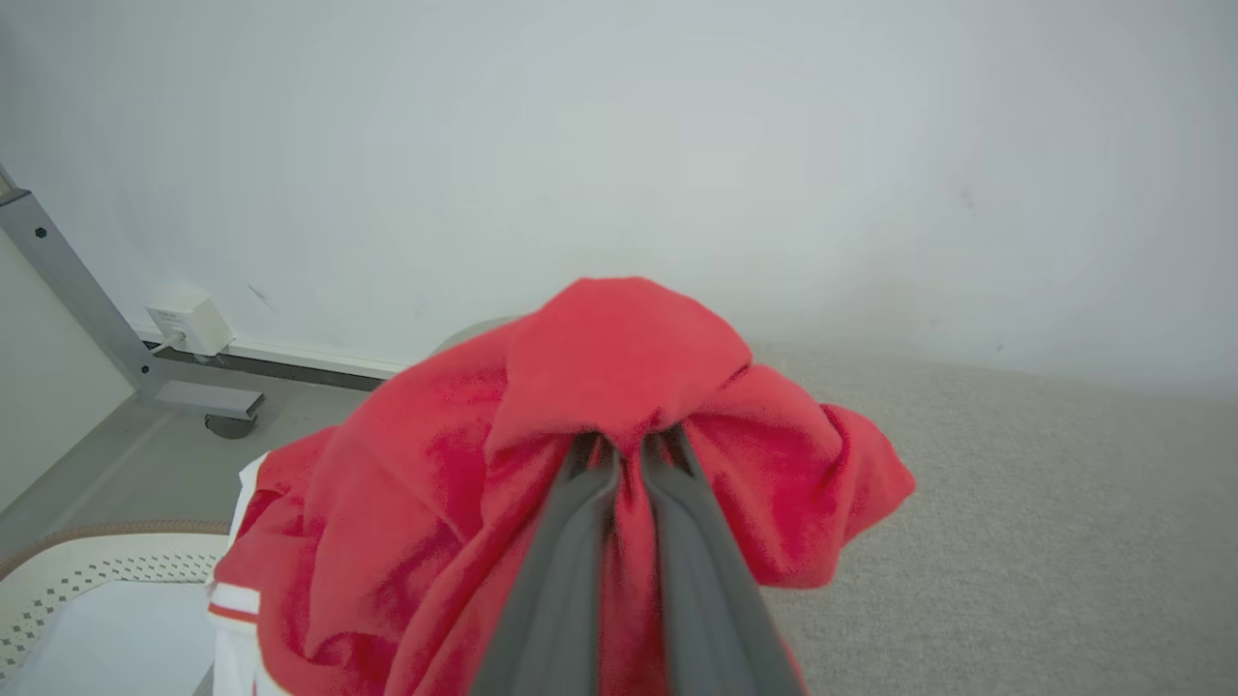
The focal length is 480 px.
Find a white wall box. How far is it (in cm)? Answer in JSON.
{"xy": [188, 320], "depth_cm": 70.3}
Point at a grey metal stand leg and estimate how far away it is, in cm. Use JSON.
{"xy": [88, 308], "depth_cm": 65.2}
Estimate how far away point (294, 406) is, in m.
0.741
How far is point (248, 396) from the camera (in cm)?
71.5
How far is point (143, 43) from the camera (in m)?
0.463
